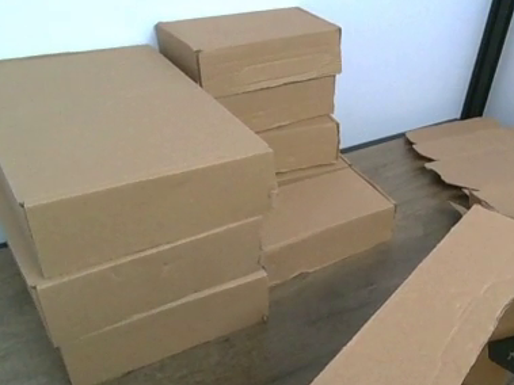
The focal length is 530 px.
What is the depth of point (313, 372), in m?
0.48
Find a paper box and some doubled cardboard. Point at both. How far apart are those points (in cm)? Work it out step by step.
Paper box: pixel (79, 304), depth ~ 38.9 cm
Doubled cardboard: pixel (308, 143), depth ~ 64.1 cm
Gap in the image plane ~ 22.9 cm
Depth gap = 64.1 - 38.9 = 25.2 cm
Total distance = sqrt(gap in the image plane**2 + depth gap**2) = sqrt(22.9**2 + 25.2**2) = 34.1 cm
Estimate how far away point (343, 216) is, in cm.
59.0
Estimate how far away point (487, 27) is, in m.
0.90
